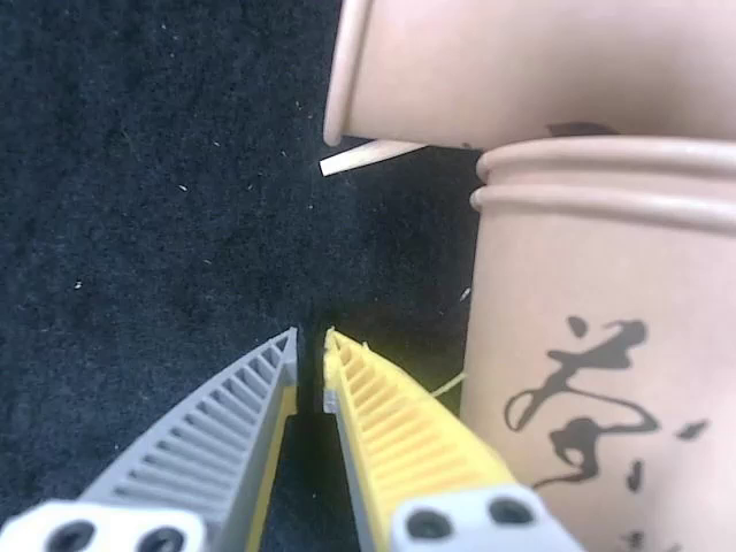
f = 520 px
From where the picture was taken, the spot at x=151, y=160 is about 138mm away.
The camera sees the spot at x=416, y=282 at a depth of 139mm.
Along the camera's viewing axis, the spot at x=217, y=167 is 138mm out.
The real-world distance between the spot at x=404, y=338 and the spot at x=151, y=160 is approximately 81mm.
